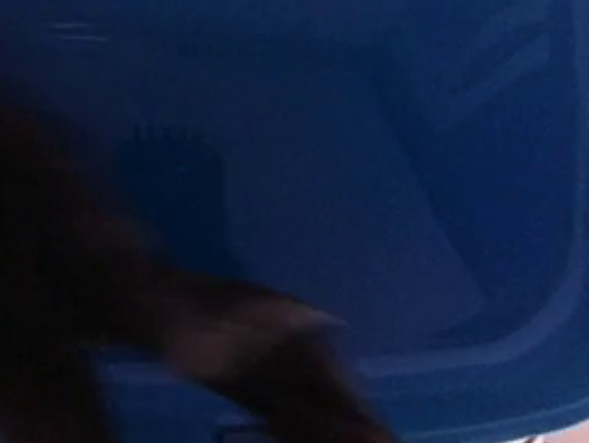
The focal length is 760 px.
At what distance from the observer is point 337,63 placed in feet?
0.45

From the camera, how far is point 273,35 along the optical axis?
0.14 meters

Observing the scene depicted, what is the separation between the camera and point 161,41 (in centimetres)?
13.1

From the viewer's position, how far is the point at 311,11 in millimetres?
138
